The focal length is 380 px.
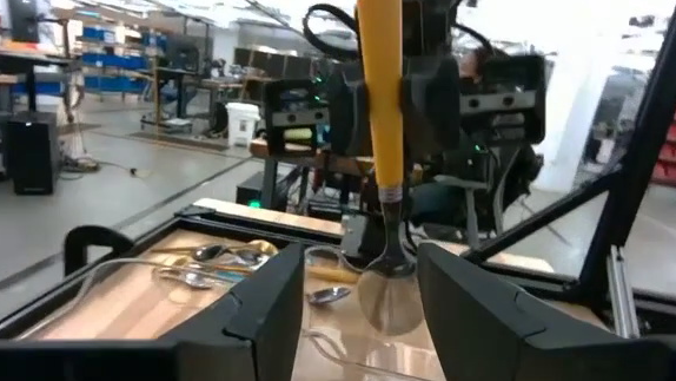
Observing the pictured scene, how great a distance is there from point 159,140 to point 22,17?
6.494 ft

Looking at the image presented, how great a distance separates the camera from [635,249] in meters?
3.499

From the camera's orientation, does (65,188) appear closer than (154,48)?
Yes

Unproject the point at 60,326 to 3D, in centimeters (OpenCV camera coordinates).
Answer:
(-30.8, 15.0, 41.0)

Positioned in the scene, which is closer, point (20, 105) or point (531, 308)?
point (531, 308)

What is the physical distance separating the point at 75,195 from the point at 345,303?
3217 millimetres

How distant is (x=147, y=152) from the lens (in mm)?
4462

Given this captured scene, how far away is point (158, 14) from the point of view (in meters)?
5.036

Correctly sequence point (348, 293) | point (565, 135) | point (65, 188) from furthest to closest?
point (565, 135) → point (65, 188) → point (348, 293)

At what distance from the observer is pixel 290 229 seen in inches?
28.91

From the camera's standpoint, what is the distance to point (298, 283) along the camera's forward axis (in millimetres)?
91

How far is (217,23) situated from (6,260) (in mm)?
4062

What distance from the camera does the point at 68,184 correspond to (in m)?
3.138

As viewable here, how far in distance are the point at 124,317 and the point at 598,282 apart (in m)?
0.699

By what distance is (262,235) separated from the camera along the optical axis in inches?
27.11

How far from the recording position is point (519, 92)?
244 millimetres

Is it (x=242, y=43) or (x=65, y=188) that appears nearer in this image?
(x=65, y=188)

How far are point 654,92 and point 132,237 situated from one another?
2.634 ft

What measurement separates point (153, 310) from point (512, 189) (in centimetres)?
165.4

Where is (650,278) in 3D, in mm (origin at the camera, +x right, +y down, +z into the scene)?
(2363, 668, 2894)

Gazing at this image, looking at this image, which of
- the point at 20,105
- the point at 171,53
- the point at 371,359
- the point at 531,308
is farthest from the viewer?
the point at 171,53

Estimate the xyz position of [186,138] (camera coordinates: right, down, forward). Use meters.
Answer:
(-2.116, -0.723, 5.282)

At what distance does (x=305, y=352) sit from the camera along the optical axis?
1.422 feet
